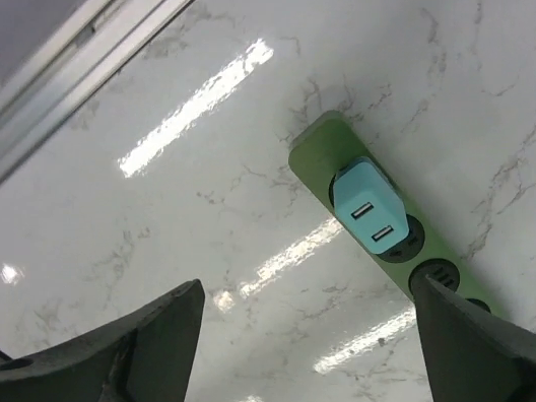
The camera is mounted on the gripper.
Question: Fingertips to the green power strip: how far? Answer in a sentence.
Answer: Measured at the fingertips, my distance to the green power strip is 12.4 centimetres.

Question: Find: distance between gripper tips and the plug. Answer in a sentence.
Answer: The gap between the jaw tips and the plug is about 7.7 centimetres.

